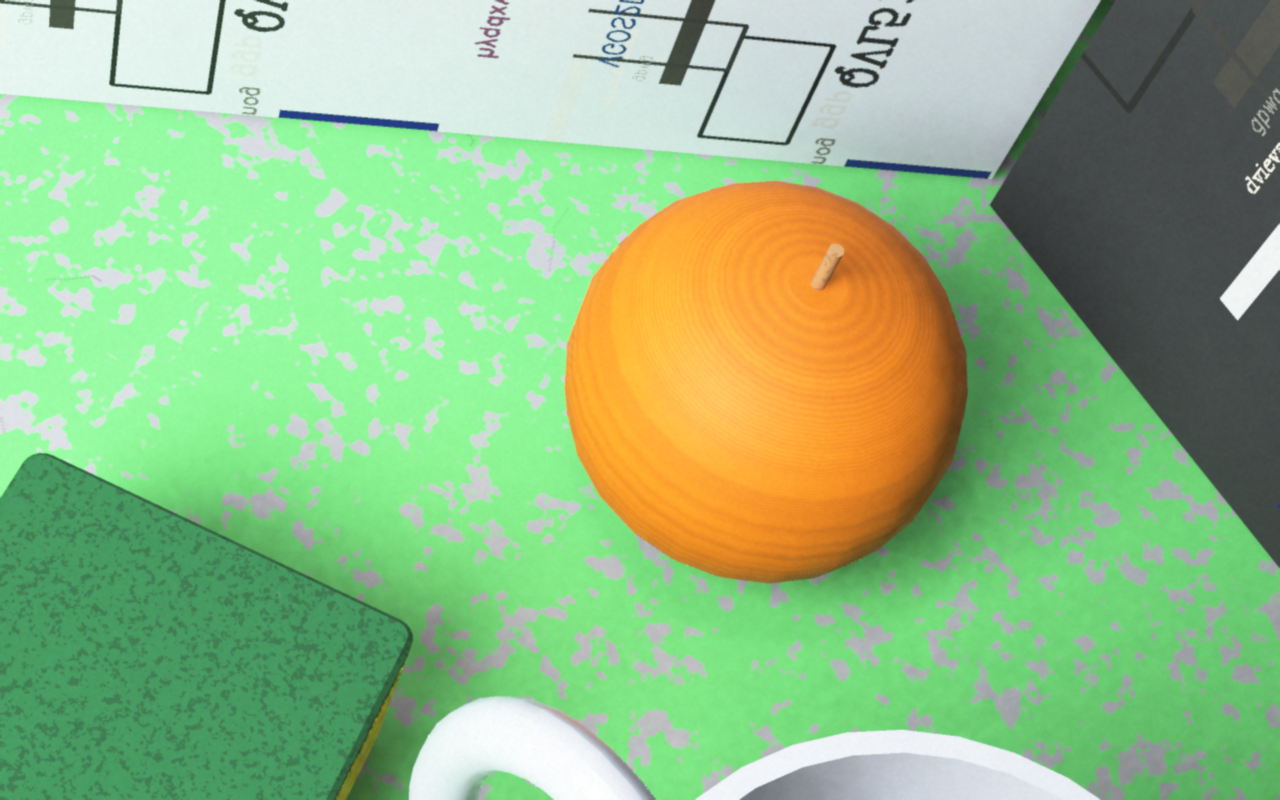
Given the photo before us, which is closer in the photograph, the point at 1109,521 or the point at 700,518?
the point at 700,518

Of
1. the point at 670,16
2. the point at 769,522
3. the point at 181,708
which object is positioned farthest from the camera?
the point at 670,16

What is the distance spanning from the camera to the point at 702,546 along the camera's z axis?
0.426 metres

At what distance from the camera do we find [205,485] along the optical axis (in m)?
0.445

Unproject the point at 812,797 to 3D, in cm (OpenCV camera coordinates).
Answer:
(2.2, 5.1, 33.0)

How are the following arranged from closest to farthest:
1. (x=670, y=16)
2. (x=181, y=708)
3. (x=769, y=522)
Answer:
(x=181, y=708) → (x=769, y=522) → (x=670, y=16)

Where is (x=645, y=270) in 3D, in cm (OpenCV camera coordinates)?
(0.1, -2.1, 42.4)

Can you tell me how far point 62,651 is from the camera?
382 millimetres

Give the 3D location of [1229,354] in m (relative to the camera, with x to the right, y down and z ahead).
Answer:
(0.108, -0.008, 0.474)

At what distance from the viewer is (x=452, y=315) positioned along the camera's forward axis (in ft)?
1.554

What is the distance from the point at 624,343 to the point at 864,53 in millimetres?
92

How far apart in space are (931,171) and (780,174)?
0.031 metres

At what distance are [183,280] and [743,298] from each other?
0.364ft

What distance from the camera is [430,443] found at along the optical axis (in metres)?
0.459

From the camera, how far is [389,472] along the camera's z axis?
45.5cm

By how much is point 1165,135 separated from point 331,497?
16.2 cm

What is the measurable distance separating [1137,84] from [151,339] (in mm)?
182

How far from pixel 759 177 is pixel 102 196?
0.127 m

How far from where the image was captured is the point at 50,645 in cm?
38.2

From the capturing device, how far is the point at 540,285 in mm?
481

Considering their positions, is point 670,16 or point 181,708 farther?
point 670,16

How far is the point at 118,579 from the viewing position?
0.390 metres
